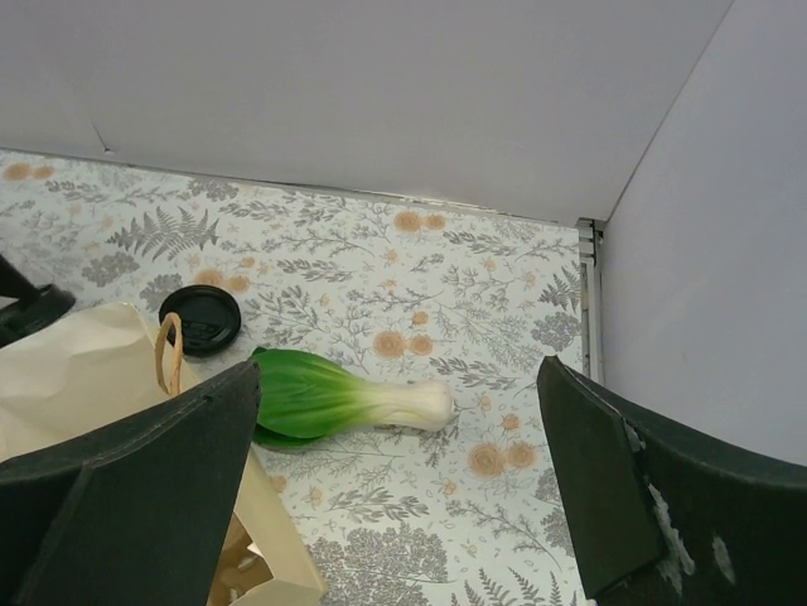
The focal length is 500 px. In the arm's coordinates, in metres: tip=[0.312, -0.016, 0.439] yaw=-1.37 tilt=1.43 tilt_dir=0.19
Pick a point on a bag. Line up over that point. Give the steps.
Bag: pixel (59, 373)
Where the gripper would land: (391, 546)
Gap right in the picture ≈ -0.238 m
Gap up in the picture ≈ 0.082 m
Picture right, in the arm's axes = (cos(yaw), sin(yaw)) = (cos(-1.37), sin(-1.37)) = (0.199, -0.980)
Picture up, in the arm's axes = (-sin(yaw), cos(yaw)) = (0.980, 0.199)
Move = gap right * picture right + gap up * picture up = -0.238 * (0.199, -0.980) + 0.082 * (0.980, 0.199) = (0.033, 0.250) m
Target = tip + move = (0.312, -0.016) + (0.033, 0.250) = (0.345, 0.234) m
Length of the move = sqrt(0.033^2 + 0.250^2) = 0.252 m
Already lined up (within 0.02 m)? 0.252 >= 0.02, so no
